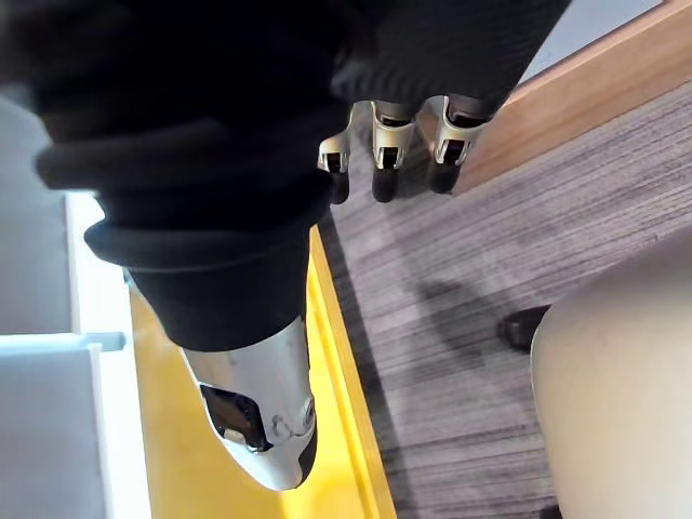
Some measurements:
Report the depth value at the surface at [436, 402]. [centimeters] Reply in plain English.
Approximately 58.9 centimetres.
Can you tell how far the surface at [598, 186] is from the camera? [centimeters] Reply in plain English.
About 51.8 centimetres from the camera.
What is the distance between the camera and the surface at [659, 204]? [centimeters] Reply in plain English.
Estimated at 48.0 centimetres.
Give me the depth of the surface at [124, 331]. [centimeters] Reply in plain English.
Close to 99.7 centimetres.
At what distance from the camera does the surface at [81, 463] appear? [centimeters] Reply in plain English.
Depth: 79.6 centimetres.
